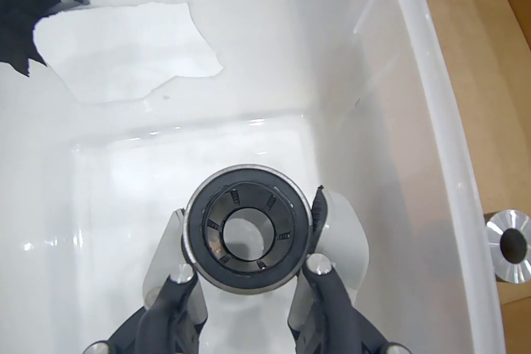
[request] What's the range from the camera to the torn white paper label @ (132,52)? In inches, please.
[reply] I'd say 4.2 in.
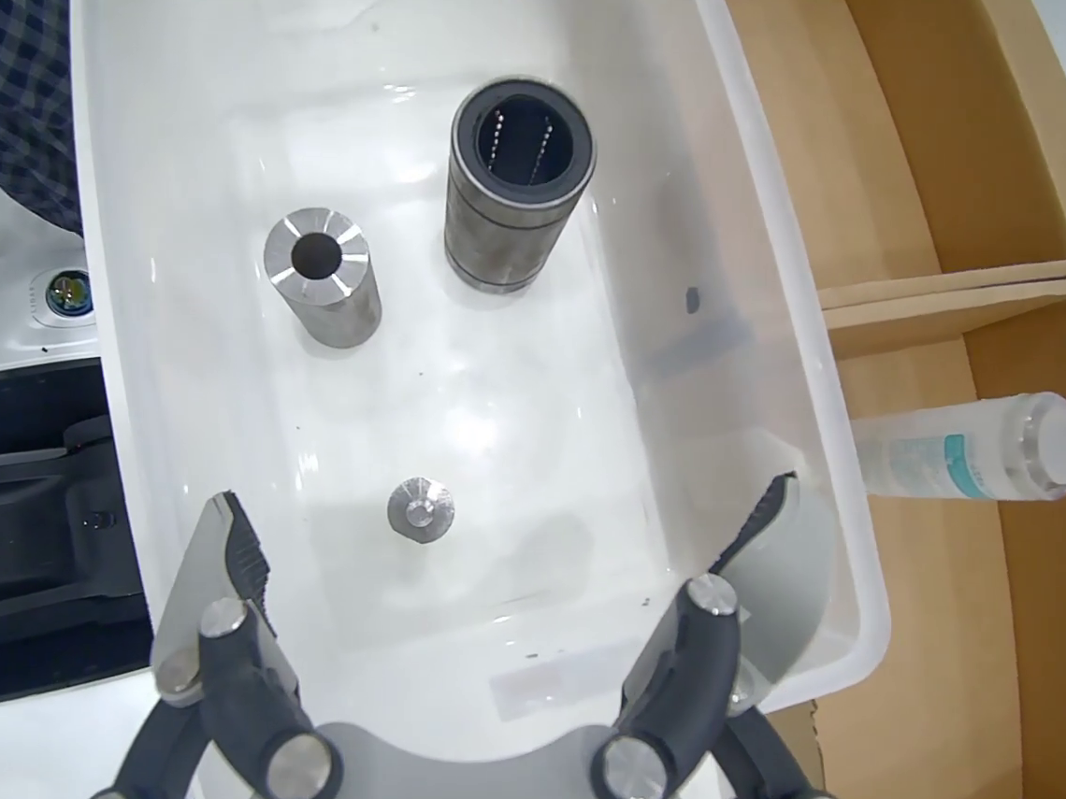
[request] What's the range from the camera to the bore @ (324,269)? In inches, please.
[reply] I'd say 6.8 in.
